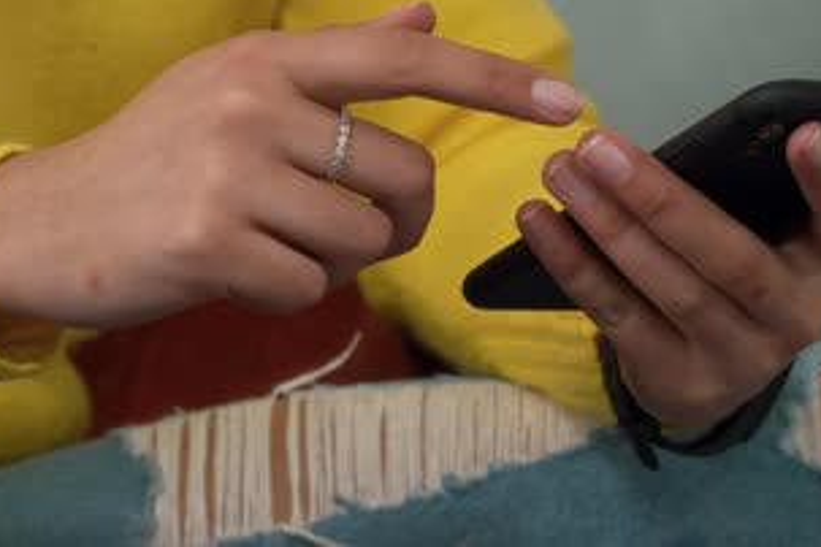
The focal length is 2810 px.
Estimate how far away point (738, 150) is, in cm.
75.3
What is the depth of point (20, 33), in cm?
93.5
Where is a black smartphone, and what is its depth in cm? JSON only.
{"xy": [746, 166], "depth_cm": 76.4}
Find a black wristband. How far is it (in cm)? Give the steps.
Location: (697, 445)
Edges: (611, 404), (762, 423)
Apparent size = √((762 - 611)² + (423 - 404)²) = 152 px
Physical size ≈ 4.8 cm
Depth = focal length · physical size / apparent size = 2810 · 4.8 / 152 = 88.7 cm
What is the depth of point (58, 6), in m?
0.94
